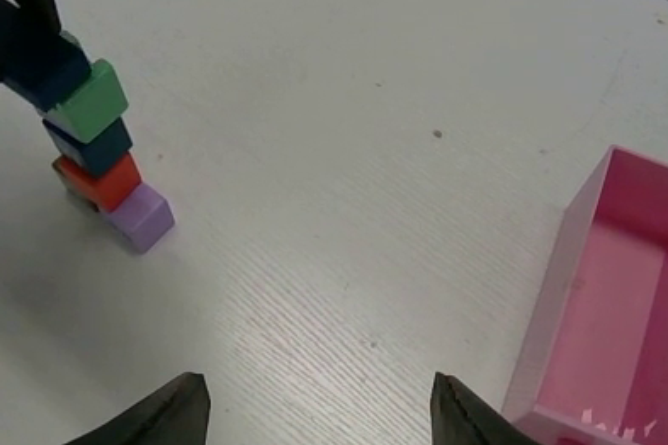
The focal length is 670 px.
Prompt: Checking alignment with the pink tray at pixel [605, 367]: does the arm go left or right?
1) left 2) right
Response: 2

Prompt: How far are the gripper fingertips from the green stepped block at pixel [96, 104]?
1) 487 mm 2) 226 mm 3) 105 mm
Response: 2

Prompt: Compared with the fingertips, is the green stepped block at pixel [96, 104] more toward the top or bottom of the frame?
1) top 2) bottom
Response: 1

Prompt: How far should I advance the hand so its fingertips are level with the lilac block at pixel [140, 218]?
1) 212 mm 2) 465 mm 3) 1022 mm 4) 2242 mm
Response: 1

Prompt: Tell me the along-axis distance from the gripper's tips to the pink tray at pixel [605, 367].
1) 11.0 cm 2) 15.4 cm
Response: 2

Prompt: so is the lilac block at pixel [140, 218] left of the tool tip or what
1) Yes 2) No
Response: 1

